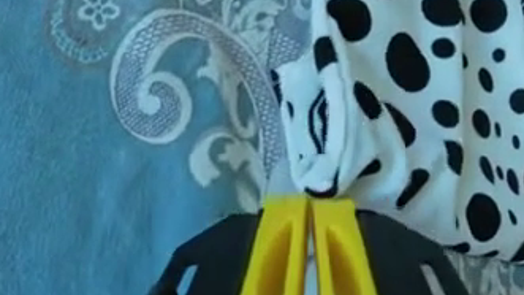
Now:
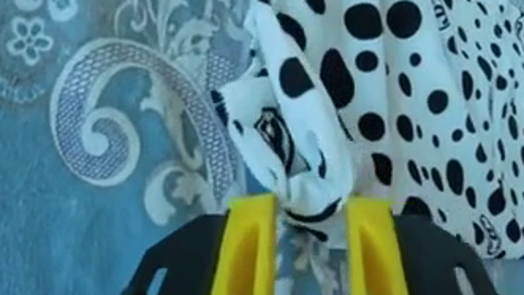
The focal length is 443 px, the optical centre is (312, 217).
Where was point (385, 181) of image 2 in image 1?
[456, 172]
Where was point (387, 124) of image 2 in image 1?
[461, 116]
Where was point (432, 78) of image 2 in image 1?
[517, 76]
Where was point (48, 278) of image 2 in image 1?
[88, 219]
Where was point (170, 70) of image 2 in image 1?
[231, 43]
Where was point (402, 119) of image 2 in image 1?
[479, 114]
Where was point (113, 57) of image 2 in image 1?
[174, 27]
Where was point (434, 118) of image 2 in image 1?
[516, 117]
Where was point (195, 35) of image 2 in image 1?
[259, 12]
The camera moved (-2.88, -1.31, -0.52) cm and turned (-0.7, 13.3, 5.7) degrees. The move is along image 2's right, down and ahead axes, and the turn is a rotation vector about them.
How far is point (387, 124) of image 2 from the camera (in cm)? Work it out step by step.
Same point in image 1: (461, 116)
Lens distortion: too large to triangulate
Estimated depth ≈ 30.3 cm
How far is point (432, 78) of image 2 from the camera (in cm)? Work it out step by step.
Same point in image 1: (517, 76)
Lens distortion: too large to triangulate
Estimated depth ≈ 35.3 cm
